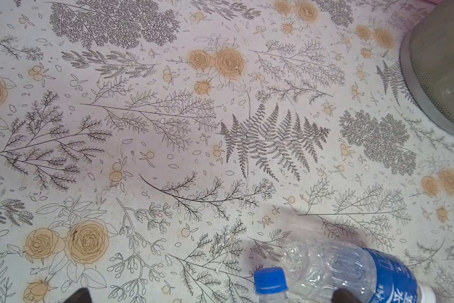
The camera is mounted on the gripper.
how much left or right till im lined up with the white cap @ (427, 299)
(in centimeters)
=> 22.0 right
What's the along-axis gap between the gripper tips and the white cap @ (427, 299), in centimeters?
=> 10.3
